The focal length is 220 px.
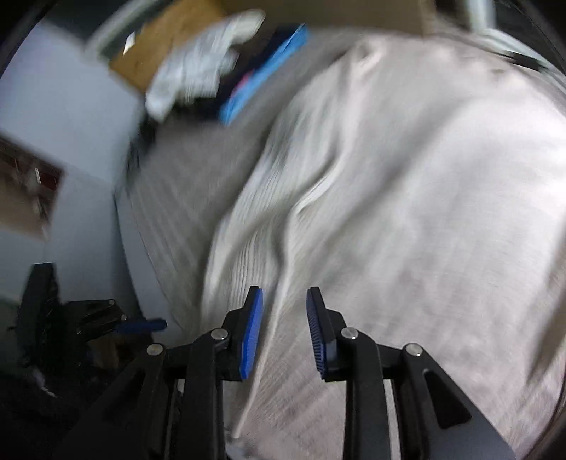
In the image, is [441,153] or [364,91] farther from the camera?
[364,91]

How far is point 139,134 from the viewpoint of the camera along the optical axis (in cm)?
48.3

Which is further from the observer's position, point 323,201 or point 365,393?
point 323,201

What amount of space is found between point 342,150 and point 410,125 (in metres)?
0.075

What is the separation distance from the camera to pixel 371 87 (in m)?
0.192

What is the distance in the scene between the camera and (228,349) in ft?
0.255

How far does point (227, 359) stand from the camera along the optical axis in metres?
0.072

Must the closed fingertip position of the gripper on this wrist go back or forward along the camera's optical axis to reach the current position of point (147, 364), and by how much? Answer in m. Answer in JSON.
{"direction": "back", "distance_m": 0.072}

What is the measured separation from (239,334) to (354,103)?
23.0 centimetres

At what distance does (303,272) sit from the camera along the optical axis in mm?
171

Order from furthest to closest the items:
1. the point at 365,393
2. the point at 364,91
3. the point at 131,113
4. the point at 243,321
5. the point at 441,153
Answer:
1. the point at 131,113
2. the point at 364,91
3. the point at 441,153
4. the point at 243,321
5. the point at 365,393

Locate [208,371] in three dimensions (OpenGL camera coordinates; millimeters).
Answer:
(-25, -44, -59)

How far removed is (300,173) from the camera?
19.4 cm

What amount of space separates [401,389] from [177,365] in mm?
83

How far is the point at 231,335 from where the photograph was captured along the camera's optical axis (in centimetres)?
8.3

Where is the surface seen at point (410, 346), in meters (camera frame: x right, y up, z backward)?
(0.049, -0.043, -0.066)

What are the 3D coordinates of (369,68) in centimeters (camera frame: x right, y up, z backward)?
(10.9, 21.3, -19.7)

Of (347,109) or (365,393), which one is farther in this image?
(347,109)

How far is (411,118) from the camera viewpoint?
0.531 feet

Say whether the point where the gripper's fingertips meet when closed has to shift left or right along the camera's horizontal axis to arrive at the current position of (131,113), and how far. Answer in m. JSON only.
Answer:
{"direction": "left", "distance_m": 0.441}

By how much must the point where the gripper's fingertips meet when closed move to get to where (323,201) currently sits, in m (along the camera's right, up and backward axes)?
(0.033, 0.066, -0.051)

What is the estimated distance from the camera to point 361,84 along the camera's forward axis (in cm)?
19.4

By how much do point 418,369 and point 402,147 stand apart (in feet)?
0.570

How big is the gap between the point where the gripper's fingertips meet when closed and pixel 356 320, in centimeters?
5.6

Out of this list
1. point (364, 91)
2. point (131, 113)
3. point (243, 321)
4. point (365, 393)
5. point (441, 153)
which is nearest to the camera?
point (365, 393)

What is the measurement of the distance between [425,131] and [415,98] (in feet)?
0.175

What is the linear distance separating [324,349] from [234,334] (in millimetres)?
37
